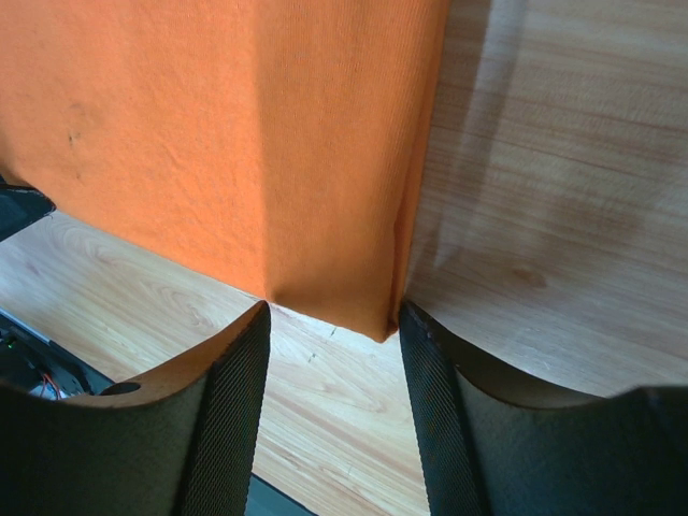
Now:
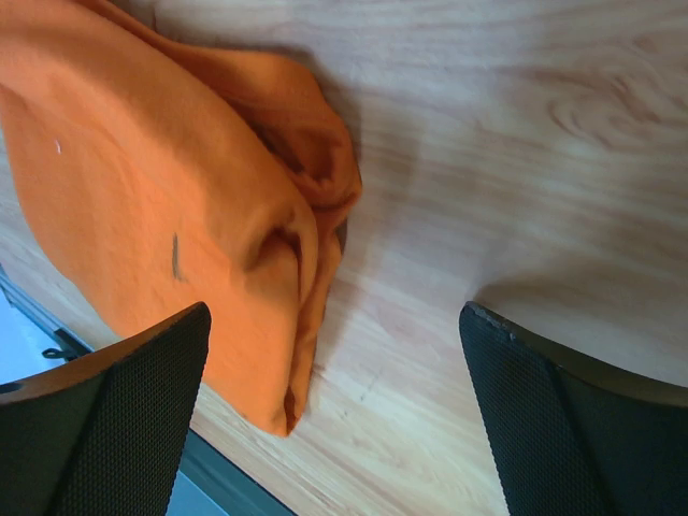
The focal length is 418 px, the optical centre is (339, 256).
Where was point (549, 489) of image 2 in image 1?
on the gripper
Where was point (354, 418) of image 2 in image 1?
[325, 359]
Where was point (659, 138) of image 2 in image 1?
out of view
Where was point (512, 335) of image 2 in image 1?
on the gripper
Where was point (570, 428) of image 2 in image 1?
on the gripper
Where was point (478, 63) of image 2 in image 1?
out of view
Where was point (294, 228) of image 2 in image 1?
moved
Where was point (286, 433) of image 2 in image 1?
hidden
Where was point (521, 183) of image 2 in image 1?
out of view
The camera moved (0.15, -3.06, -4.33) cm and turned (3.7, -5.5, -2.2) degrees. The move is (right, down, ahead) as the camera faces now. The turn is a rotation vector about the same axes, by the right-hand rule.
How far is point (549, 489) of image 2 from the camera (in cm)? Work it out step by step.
Match in image 1: it moves with the camera, so can't triangulate
Depth by eye ≈ 8.8 cm
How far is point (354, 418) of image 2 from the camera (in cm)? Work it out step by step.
Match in image 1: (325, 359)
Lens distortion: small
With the camera's turn undone = (325, 359) rotated by (-3.7, 5.5, 2.2) degrees = (361, 388)
Shift in y = 388 − 418 = -30 px
Pixels from centre = 388 − 256 = 132 px
Depth = (focal length × move down − pixels from centre × move ahead) ÷ shift = (418 × (-3.06) − 132 × (-4.33)) ÷ (-30) = (-1279.08 − (-571.56)) ÷ (-30) = -707.52 ÷ (-30) = 23.6 cm
